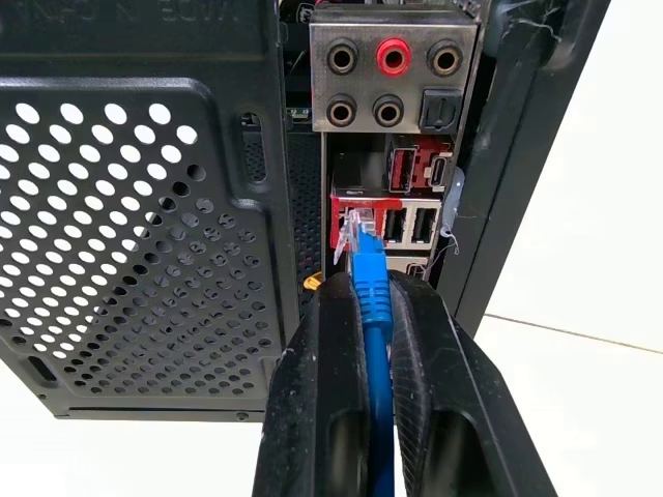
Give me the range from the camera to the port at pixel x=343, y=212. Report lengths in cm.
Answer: 12.3
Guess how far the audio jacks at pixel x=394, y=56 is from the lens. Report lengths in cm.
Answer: 9.7
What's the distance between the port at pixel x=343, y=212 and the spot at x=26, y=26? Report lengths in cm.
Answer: 8.6
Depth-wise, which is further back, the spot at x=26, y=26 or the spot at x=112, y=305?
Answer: spot at x=112, y=305
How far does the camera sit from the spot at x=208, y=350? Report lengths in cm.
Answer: 16.2
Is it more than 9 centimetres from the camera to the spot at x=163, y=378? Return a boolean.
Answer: True
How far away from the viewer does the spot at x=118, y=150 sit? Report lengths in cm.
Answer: 10.6
